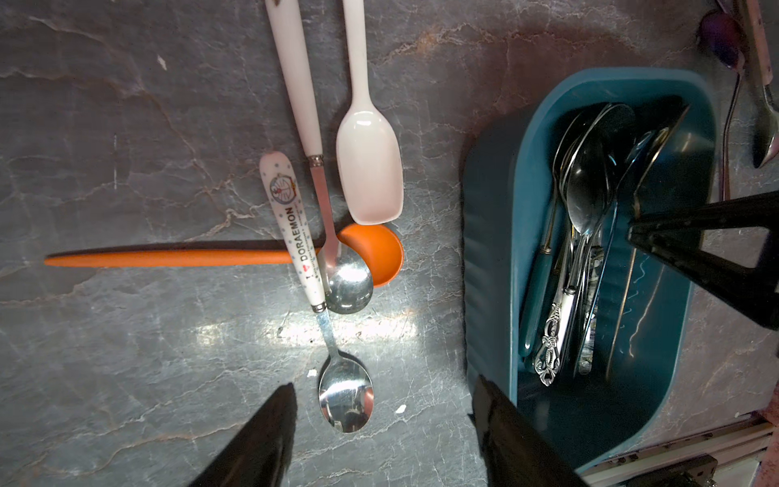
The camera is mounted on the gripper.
Operator: If objects were handed over in order from the top of the image to the bottom, which of the Doraemon-handled metal spoon near (x=345, y=401) or the white-handled metal spoon near (x=350, y=282) would be handed over last?
Options: the white-handled metal spoon | the Doraemon-handled metal spoon
Robot: the Doraemon-handled metal spoon
Operator: If the gripper is at the image centre, which way, left or right, must it move in the image to reach the orange spoon near (x=168, y=256)?
Options: left | right
Robot: left
Operator: Which way would you flick the orange spoon near (x=168, y=256), right or left from the camera's view, to shrink its gap to the white plastic spoon near (x=368, y=177)?
Options: left | right
Robot: right
